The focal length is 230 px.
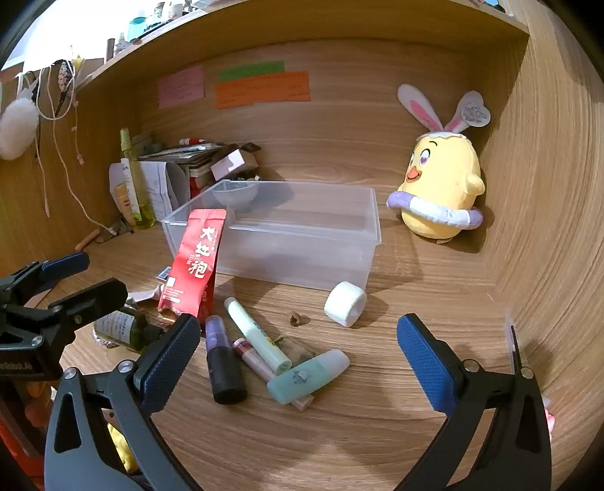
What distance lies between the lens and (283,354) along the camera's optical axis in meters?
0.169

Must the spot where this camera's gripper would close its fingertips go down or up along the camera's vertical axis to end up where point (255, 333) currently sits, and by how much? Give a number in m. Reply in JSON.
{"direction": "down", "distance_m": 0.034}

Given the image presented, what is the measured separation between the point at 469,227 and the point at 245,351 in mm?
313

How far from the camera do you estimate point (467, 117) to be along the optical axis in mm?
254

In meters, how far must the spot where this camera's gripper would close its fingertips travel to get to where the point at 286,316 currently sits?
0.110

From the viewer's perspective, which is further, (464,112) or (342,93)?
(342,93)

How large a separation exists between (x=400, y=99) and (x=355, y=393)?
45.4 centimetres

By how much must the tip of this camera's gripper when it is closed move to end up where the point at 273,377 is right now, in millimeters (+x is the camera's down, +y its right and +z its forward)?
(60, -20, 30)

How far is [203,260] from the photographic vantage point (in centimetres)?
23.1

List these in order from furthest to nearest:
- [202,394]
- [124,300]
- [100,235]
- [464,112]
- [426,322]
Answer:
[100,235] → [464,112] → [426,322] → [202,394] → [124,300]

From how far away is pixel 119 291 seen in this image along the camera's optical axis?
0.361 ft

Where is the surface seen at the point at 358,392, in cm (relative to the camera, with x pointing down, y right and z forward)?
(11.4, 4.9, 15.9)

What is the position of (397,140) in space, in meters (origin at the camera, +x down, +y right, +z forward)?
(-0.213, 0.191, 0.384)

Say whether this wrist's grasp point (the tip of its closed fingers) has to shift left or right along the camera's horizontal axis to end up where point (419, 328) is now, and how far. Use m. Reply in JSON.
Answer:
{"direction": "right", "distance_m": 0.052}

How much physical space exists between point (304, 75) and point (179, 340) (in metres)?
0.468

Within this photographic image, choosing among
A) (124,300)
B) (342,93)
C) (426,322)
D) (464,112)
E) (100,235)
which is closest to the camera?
(124,300)

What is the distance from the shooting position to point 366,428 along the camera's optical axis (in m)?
0.131

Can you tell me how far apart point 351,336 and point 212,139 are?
49.4 cm

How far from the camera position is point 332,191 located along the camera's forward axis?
352mm

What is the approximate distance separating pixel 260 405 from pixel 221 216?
0.188 meters

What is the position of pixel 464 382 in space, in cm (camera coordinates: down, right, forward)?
(4.5, 5.8, 5.6)

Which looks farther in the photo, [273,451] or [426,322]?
[426,322]

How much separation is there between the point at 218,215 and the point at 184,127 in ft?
1.293

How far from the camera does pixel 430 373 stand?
0.069 metres

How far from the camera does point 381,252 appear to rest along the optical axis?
0.324 meters

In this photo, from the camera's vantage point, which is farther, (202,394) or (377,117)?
(377,117)

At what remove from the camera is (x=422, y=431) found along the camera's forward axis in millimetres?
119
